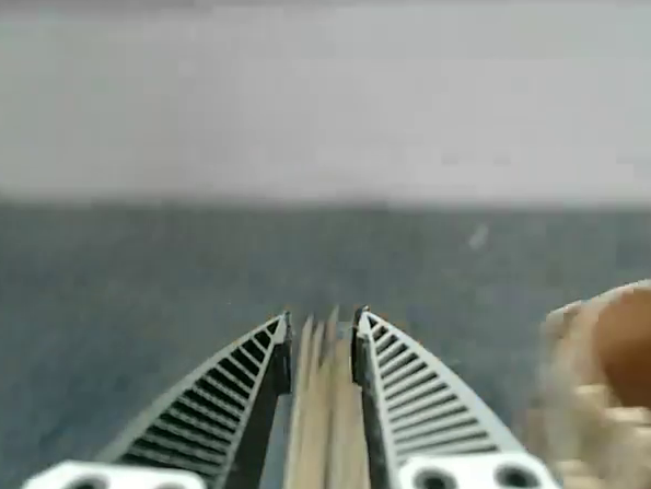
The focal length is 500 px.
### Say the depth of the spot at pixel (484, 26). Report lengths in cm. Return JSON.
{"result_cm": 40.7}

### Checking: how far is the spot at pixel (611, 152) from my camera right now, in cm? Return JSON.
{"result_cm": 49.1}

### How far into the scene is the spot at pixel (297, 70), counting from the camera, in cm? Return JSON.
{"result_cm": 43.7}

